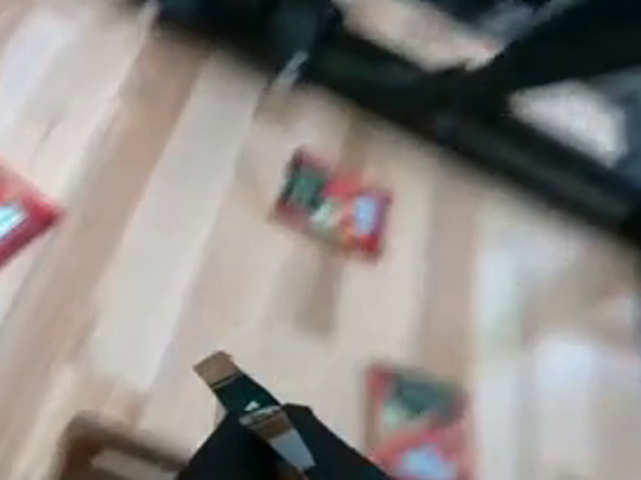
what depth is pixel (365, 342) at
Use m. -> The distance between the lens and pixel (365, 342) is 0.444m.
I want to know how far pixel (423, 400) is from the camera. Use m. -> The distance from the camera to pixel (423, 400) comes out to 0.434m.
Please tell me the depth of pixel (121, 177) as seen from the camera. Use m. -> In this image, the depth of pixel (121, 177) is roughly 0.434m.
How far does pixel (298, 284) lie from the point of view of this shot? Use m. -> Seen from the camera, pixel (298, 284) lies at a depth of 0.447m.
